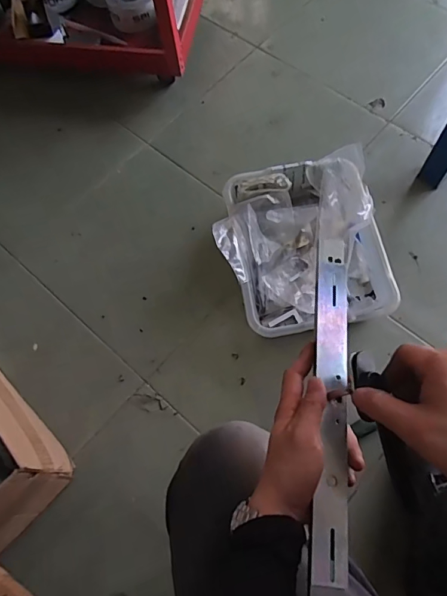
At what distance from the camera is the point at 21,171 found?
1042 millimetres

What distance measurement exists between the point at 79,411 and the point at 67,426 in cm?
3.4

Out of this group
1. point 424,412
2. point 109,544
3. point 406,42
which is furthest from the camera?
point 406,42

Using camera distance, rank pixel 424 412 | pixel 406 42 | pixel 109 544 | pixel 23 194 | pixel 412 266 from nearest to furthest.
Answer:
pixel 424 412, pixel 109 544, pixel 412 266, pixel 23 194, pixel 406 42

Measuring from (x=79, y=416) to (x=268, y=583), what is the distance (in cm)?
53.0

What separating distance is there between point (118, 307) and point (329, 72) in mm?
825

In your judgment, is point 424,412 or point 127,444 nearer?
point 424,412

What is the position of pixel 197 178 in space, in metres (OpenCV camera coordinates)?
(-0.061, -0.279, 1.024)

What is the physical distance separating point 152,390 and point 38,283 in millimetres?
348

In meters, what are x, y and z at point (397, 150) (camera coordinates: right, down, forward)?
(0.403, -0.343, 1.016)

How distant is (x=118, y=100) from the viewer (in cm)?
111.8

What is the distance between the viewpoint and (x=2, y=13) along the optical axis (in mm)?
1053

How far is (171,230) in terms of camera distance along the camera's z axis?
966 mm

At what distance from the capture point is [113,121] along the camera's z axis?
1088mm

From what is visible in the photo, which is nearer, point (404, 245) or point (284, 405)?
point (284, 405)

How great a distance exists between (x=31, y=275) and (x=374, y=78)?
0.96 meters

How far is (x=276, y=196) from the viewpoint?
2.844 feet

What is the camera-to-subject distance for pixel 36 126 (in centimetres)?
111.4

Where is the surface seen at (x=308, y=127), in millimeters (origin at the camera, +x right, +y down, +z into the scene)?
(205, -411, 1054)

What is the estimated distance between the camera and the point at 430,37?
115.4 cm

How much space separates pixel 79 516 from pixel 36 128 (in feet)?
2.99

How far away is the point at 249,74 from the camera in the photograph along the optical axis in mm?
1122

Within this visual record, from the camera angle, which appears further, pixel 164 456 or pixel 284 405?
pixel 164 456
